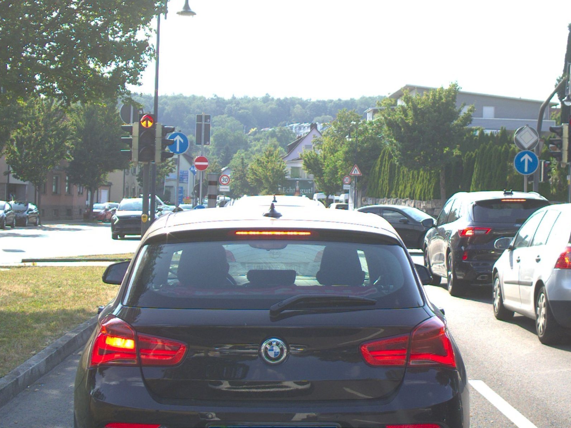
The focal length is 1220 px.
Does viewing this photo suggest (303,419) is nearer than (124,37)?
Yes

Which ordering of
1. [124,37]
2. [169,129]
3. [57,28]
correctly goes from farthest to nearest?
[169,129] → [57,28] → [124,37]

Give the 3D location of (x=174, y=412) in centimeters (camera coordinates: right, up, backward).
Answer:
(-44, -79, -489)

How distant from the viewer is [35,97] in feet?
52.9

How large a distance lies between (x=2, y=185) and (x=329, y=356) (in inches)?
2982

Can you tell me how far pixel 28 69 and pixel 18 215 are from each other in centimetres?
5107

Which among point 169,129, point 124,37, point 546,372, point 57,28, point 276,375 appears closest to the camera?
point 276,375

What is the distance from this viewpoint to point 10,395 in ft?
28.1

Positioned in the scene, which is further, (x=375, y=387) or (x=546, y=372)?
(x=546, y=372)

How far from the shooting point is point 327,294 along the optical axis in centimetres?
514

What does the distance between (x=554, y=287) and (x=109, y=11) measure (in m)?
7.61

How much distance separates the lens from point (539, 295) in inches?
518

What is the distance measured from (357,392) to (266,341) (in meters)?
0.41

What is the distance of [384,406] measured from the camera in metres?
4.87

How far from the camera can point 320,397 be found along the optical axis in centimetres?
488

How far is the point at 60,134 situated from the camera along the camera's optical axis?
76.6 m

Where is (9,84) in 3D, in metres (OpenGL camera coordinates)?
(-3.51, 1.64, -15.53)

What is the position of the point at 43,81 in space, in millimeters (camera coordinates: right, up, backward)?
(-3166, 1722, -15936)

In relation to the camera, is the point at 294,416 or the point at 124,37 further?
the point at 124,37

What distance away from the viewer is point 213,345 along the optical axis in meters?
4.96

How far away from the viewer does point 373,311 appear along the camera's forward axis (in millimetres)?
5046

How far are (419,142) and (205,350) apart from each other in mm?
57198

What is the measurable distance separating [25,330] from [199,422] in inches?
320
